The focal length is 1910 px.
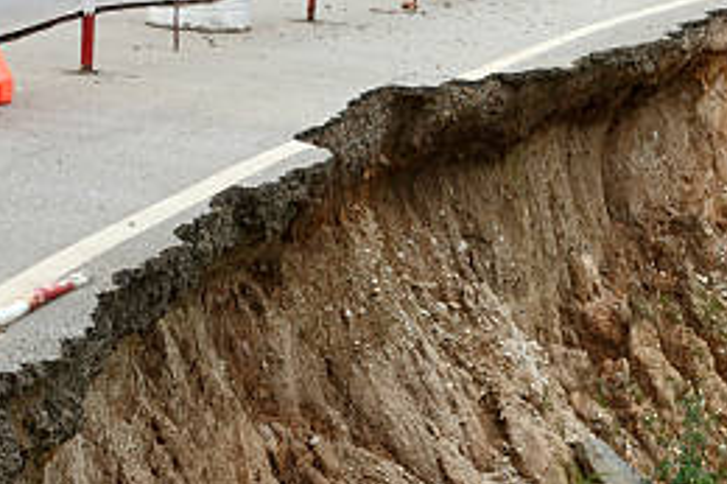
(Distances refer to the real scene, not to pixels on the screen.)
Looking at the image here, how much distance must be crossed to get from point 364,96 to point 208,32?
3.22 meters

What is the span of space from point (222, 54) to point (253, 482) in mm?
5291

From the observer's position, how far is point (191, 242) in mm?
6613

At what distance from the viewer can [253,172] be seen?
7686 mm

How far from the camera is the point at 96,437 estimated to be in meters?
5.57

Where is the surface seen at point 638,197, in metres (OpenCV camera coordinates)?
(1.71, -0.28, 11.79)

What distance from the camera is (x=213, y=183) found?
24.7 ft

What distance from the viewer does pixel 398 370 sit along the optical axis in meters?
8.05

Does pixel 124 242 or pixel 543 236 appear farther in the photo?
pixel 543 236

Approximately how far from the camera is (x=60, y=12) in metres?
13.2

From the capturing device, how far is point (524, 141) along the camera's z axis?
10.5 m

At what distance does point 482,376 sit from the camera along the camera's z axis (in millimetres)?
8779

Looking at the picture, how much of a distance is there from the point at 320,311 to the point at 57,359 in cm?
242

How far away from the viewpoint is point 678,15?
12958 mm

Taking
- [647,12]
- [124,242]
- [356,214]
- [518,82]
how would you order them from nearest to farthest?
1. [124,242]
2. [356,214]
3. [518,82]
4. [647,12]

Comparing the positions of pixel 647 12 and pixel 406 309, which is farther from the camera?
pixel 647 12

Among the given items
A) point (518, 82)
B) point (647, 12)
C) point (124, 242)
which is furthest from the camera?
point (647, 12)

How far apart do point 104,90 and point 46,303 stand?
4196 millimetres

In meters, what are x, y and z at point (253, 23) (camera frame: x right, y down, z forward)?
(-0.72, -1.43, 12.77)

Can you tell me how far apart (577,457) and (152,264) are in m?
3.36

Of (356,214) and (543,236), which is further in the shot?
(543,236)

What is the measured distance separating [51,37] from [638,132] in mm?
3639

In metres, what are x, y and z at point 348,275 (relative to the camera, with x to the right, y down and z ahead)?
(-0.06, 0.14, 8.11)
